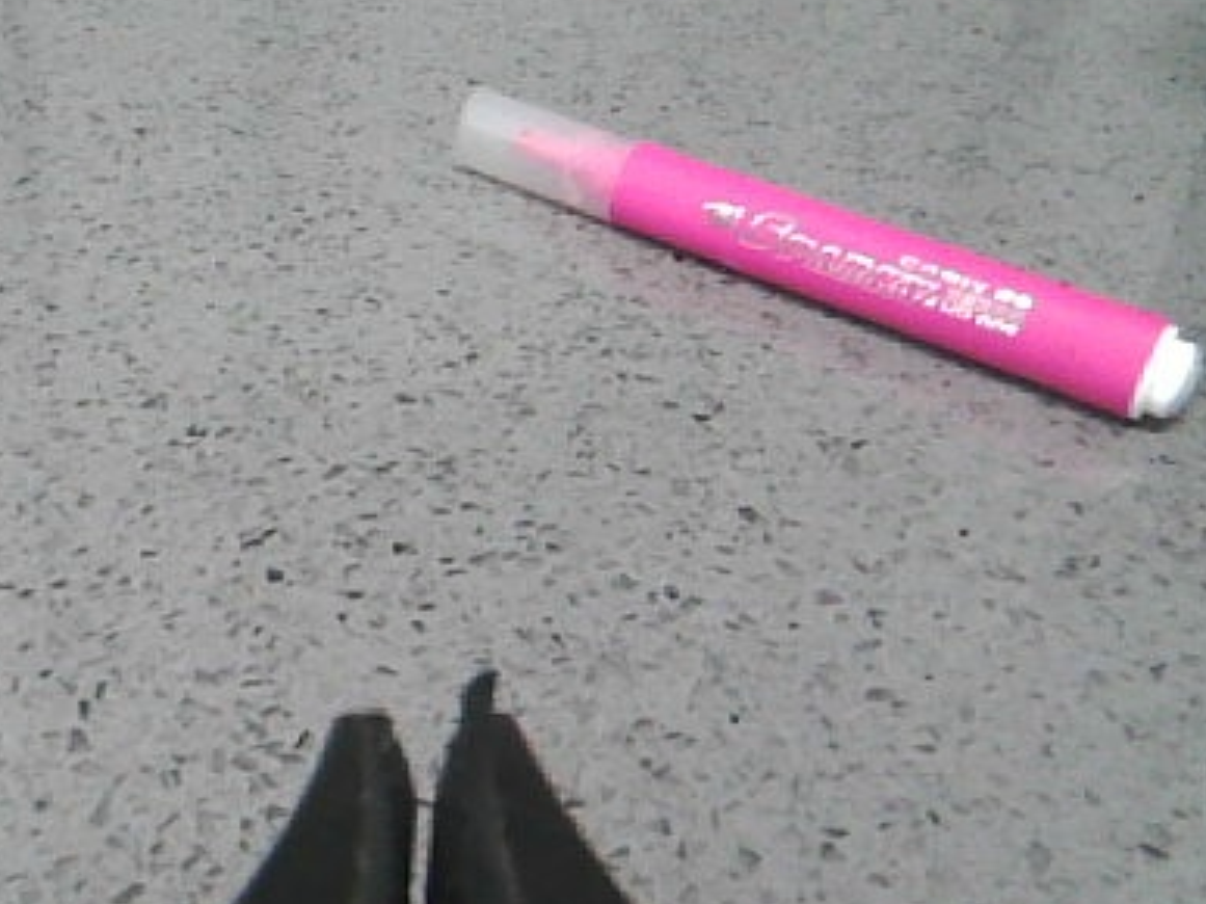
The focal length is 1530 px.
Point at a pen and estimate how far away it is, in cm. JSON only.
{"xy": [1101, 353], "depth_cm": 23.4}
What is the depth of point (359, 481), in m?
0.217
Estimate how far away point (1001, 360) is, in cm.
24.3
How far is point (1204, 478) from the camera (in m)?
0.228
